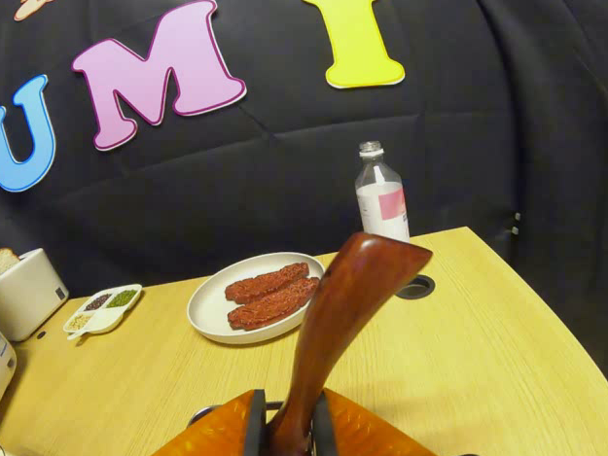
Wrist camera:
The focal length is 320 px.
how much further is the spot at pixel (521, 375) than the wooden spoon at pixel (344, 307) from the cam
In meters, please. No need to be exact. ~0.10 meters
how much further is the spot at pixel (197, 160) than the spot at pixel (399, 348) from the cam
In meters, please. No need to be exact. ~0.31 meters
What's the z-distance of the spot at pixel (106, 68) from the camera in meters? No need to be exact. ~0.49 meters
How far into the scene is the spot at pixel (32, 276), counting from the camera in meters? No need to be exact. ~0.50 meters
the depth at the spot at pixel (165, 78) in meters? No need to be exact. ~0.51 meters
If you stretched a string from the wooden spoon at pixel (344, 307) straight to the spot at pixel (399, 348), how long would it be in meters? No need to be exact. ~0.23 meters
Where along the depth axis is the spot at pixel (22, 306), counting from the camera in meters? No need to be exact. ~0.45 meters
